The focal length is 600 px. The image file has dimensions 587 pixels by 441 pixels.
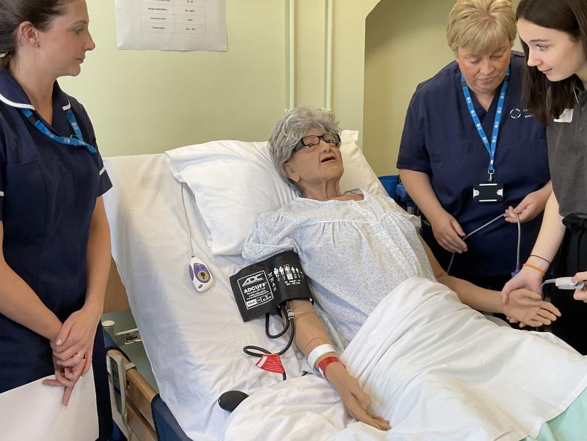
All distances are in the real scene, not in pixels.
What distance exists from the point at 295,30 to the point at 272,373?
63.7 inches

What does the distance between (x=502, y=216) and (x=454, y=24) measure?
630 millimetres

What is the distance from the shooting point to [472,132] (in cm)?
191

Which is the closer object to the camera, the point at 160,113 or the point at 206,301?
the point at 206,301

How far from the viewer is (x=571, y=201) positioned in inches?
60.9

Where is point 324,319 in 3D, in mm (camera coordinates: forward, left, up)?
(1687, -87, -281)

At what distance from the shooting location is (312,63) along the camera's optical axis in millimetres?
2684

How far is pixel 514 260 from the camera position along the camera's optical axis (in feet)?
6.46

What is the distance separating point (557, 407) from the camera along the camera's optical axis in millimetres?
1217

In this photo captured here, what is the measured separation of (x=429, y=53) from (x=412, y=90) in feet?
0.74

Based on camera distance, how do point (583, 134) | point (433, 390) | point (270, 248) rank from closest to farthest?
point (433, 390), point (583, 134), point (270, 248)

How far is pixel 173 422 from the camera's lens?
152 cm

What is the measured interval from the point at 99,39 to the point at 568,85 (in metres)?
1.60

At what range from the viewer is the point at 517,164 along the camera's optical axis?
1873 mm

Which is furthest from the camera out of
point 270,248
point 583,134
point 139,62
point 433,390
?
point 139,62

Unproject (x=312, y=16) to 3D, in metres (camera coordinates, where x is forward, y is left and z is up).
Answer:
(2.63, -0.09, 0.90)

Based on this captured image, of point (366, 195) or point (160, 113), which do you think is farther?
point (160, 113)

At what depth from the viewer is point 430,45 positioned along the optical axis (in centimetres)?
340

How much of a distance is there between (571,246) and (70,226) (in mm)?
1261

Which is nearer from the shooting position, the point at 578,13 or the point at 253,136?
the point at 578,13

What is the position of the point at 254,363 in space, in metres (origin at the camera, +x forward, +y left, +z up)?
(1.58, 0.10, -0.38)

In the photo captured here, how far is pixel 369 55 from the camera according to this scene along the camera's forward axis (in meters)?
3.24

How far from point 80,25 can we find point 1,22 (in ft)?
0.49
